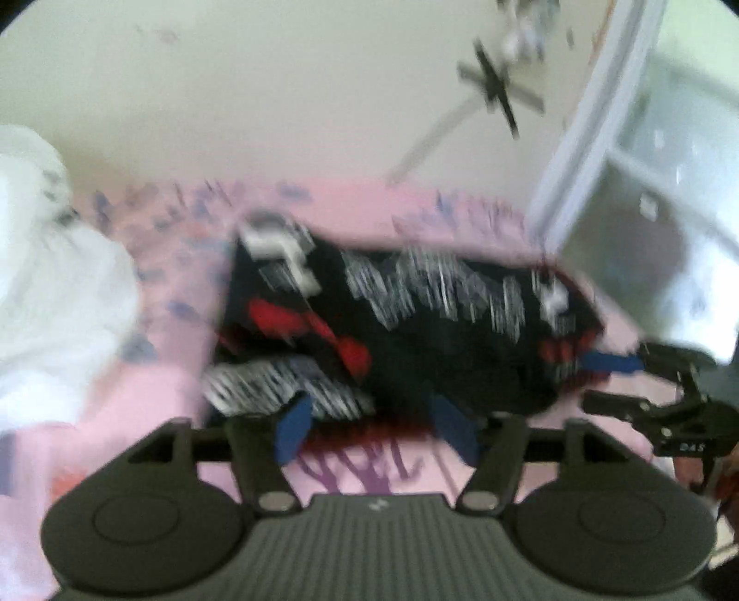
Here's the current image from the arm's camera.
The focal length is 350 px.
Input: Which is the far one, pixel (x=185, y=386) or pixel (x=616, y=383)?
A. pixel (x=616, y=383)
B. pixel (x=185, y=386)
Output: A.
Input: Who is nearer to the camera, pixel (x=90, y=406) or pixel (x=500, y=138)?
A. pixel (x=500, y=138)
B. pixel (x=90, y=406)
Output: B.
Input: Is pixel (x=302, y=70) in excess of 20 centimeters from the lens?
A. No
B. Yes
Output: B.
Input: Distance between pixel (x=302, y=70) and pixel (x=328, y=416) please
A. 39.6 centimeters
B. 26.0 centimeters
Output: A.
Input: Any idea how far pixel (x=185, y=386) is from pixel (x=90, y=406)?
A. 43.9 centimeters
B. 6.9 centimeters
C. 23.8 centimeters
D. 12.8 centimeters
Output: B.
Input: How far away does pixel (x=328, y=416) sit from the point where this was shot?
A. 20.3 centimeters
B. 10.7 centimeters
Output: A.
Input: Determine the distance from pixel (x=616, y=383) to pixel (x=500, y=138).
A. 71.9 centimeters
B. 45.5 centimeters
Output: B.
